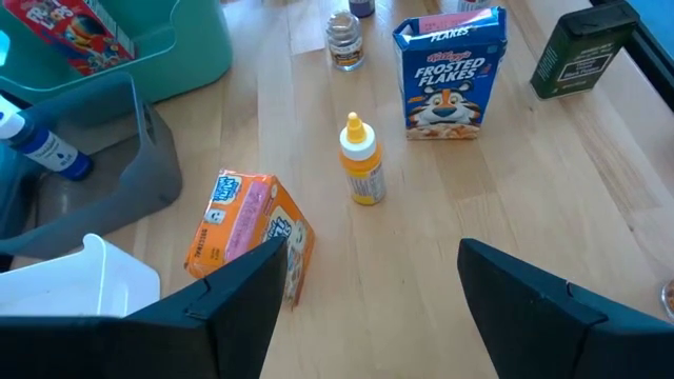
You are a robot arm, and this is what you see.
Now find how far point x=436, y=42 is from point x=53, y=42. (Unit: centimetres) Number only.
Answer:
48.3
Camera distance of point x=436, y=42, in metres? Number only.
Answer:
0.257
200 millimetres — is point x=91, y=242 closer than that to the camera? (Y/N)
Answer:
N
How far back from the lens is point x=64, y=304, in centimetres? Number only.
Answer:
33.5
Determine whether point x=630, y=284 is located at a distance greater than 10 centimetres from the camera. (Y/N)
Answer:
Y
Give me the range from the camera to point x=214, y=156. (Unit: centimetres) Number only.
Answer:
39.7
